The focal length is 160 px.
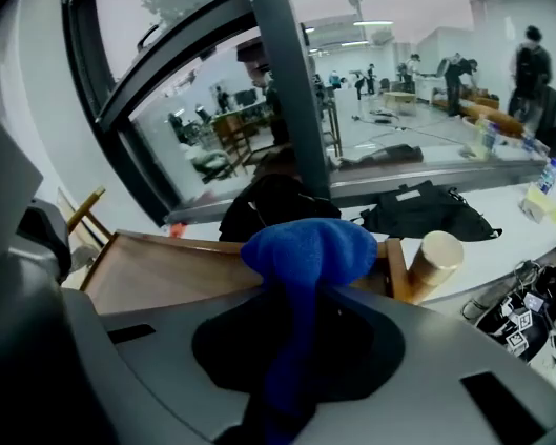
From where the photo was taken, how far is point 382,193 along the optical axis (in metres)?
0.45

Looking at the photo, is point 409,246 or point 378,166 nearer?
point 409,246

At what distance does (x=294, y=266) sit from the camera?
0.326 ft

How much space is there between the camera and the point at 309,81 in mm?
256

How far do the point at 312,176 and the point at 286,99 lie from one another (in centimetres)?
21.1

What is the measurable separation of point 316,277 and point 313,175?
372mm

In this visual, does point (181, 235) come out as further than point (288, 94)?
Yes

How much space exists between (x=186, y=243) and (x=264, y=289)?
145mm

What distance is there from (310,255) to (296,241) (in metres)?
0.01

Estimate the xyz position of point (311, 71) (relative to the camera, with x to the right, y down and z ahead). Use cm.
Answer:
(6.3, -33.3, 25.5)

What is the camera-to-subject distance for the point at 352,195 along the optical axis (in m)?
0.50

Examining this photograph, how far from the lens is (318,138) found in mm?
343

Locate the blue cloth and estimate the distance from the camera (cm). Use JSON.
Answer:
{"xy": [310, 248], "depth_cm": 10.0}

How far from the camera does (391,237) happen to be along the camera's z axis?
0.38 meters

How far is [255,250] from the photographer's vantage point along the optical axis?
0.392ft

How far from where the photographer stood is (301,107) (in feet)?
0.99

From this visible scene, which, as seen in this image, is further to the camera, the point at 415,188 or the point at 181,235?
the point at 181,235

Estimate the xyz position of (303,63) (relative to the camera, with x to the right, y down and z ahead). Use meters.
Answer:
(0.040, -0.323, 0.231)
